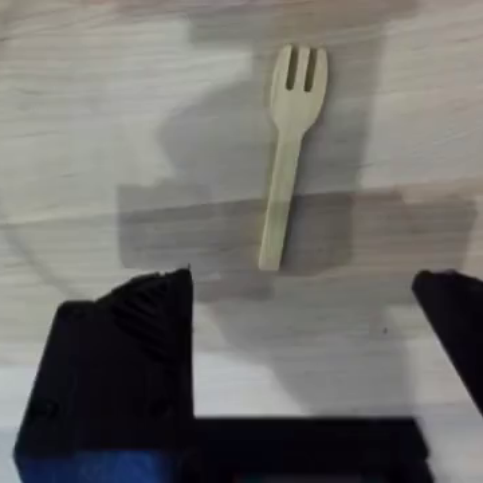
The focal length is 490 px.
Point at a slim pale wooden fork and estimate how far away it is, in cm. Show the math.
Pixel: (299, 79)
Edges: (270, 270), (305, 47)
Apparent size = √((305 − 270)² + (270 − 47)²) = 226 px
Real size ≈ 11.3 cm
Depth = focal length × real size ÷ apparent size = 490 × 11.3 ÷ 226 = 24.5 cm
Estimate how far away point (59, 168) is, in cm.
25.7
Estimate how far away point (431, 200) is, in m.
0.250
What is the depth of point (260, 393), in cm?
29.9
